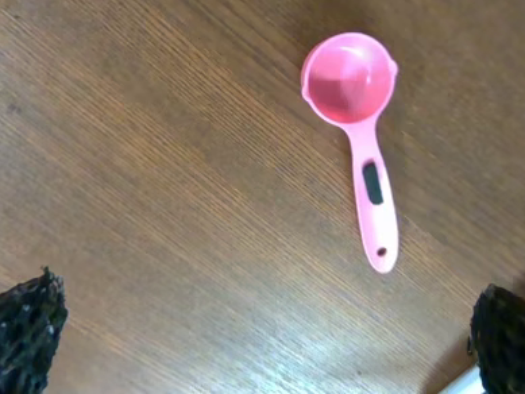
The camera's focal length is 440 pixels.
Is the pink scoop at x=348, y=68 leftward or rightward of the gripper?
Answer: right
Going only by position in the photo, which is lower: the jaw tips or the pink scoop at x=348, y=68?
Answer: the jaw tips
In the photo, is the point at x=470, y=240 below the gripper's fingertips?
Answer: no
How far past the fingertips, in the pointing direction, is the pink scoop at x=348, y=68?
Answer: ~0.159 m
